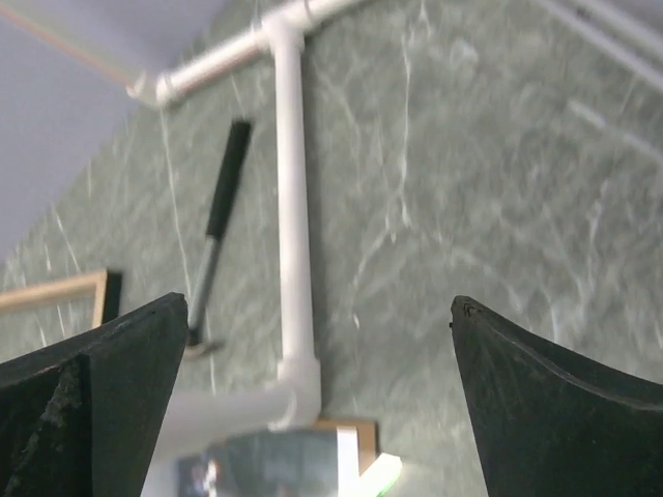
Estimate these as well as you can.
point (x=222, y=270) behind point (x=416, y=411) (depth): 12.5 cm
point (x=405, y=83) / point (x=550, y=155) distance: 13.9 cm
estimated depth of point (x=405, y=83): 38.4 cm
point (x=96, y=207) distance to camera: 57.9 cm
far object point (x=125, y=159) vs point (x=550, y=155): point (x=125, y=159)
distance camera to point (x=138, y=374): 11.2 cm
